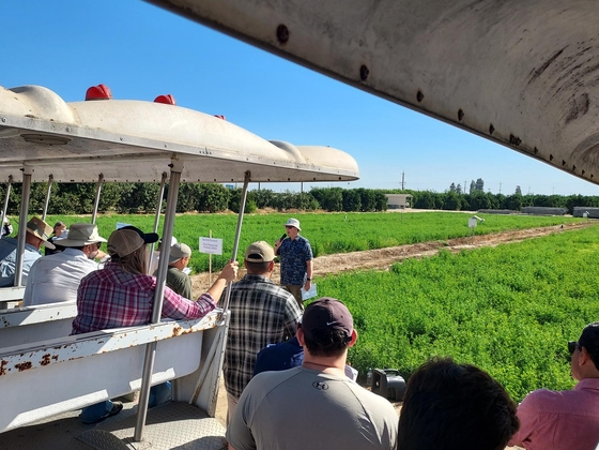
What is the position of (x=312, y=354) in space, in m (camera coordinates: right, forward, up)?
(0.05, 1.95, -0.52)

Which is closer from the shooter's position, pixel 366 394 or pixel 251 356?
pixel 366 394

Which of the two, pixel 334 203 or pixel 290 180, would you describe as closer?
pixel 290 180

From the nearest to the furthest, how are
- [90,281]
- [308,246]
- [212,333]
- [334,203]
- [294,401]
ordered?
[294,401], [90,281], [212,333], [308,246], [334,203]

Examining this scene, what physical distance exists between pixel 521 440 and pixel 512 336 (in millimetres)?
6061

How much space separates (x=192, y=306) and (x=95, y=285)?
28.4 inches

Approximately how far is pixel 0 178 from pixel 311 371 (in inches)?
299

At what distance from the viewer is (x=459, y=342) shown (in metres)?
7.44

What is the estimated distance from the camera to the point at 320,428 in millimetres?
1770

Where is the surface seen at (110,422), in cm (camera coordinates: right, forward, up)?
(-152, 384, -159)

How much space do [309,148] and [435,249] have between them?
941 inches

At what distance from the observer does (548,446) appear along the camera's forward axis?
205 centimetres

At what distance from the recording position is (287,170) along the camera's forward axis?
11.8ft

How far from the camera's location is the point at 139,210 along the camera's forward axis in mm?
41777

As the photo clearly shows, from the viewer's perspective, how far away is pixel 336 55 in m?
0.86

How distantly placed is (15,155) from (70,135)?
2.20m

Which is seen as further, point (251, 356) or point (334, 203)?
point (334, 203)

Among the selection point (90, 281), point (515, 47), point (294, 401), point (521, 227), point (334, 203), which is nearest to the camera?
point (515, 47)

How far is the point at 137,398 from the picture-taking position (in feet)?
14.9

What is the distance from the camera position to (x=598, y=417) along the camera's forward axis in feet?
6.61

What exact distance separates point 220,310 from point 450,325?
5.45 metres

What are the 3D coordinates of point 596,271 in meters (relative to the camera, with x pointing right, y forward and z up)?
(9.55, 15.85, -1.51)

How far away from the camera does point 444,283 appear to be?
12950 mm
